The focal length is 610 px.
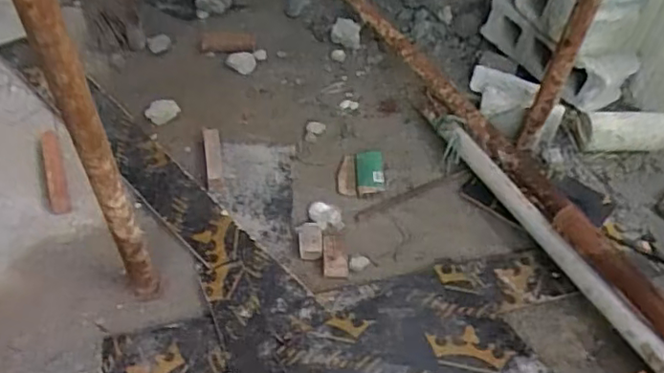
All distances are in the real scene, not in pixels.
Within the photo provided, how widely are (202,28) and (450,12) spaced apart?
0.709 metres

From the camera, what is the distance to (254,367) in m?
1.109

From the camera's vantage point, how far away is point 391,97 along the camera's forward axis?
5.464 ft

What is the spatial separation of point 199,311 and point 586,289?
30.00 inches

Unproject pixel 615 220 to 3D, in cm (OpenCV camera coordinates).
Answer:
(64.9, 7.8, 140.0)

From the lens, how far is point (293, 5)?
1.783 meters

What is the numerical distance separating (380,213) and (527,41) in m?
0.616

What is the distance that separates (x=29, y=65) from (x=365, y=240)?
981mm

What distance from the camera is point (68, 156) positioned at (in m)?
1.390

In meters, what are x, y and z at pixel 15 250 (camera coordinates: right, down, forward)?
(-0.656, 0.132, 1.270)

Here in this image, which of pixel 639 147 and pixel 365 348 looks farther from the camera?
pixel 639 147

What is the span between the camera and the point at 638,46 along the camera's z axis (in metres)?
1.616

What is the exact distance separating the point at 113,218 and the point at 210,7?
92.9 cm

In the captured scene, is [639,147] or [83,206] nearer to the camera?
[83,206]

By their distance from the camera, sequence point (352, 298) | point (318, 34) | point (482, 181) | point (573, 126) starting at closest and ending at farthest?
point (352, 298), point (482, 181), point (573, 126), point (318, 34)

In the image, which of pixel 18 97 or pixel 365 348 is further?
pixel 18 97

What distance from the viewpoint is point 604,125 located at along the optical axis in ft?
4.955

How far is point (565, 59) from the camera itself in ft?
4.303

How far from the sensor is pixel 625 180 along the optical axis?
152.6cm

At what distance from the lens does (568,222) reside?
1.255m

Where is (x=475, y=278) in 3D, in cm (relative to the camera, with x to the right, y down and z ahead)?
(29.9, 19.3, 128.0)

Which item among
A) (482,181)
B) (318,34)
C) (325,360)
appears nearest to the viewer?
(325,360)

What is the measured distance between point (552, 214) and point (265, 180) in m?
0.641
